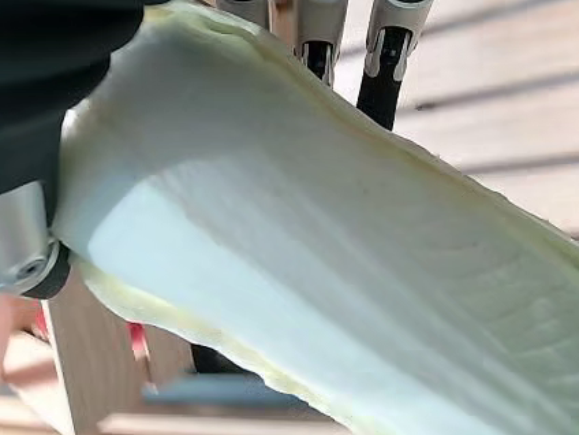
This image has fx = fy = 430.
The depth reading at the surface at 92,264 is 9.2 cm.
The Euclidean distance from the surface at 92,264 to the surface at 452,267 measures 7.6 cm.
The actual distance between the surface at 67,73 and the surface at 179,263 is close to 4.3 cm.
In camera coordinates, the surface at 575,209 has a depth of 42.9 cm.
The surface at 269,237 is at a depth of 8.4 cm.
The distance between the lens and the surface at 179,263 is 8.8 cm.
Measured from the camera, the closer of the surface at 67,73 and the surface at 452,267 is the surface at 67,73.
